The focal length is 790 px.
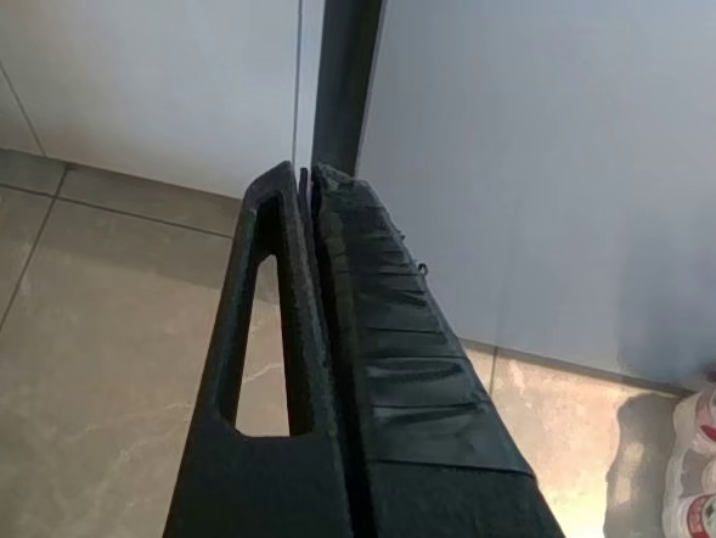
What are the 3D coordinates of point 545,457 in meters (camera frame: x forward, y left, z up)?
(0.887, -0.195, -0.200)

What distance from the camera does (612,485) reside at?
2.885 feet

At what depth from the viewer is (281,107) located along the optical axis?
0.71 m

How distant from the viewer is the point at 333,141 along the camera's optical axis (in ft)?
2.22

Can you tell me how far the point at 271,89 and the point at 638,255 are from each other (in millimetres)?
336

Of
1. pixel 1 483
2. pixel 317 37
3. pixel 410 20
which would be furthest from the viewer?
pixel 1 483

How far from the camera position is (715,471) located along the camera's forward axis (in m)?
0.80

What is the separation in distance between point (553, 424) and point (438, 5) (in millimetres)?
569

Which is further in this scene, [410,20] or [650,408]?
[650,408]

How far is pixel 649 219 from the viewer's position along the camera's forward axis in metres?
0.61

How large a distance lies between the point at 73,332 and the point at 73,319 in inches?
0.64

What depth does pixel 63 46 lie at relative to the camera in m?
0.68

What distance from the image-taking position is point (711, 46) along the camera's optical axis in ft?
1.46

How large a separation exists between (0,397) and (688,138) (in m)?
0.73

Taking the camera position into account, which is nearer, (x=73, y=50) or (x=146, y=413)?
(x=73, y=50)

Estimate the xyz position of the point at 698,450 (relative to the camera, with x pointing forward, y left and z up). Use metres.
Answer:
(0.848, -0.336, -0.181)

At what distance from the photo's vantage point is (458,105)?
53.3 centimetres

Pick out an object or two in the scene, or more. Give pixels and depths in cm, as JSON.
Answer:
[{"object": "floor", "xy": [73, 440], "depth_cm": 84.4}]
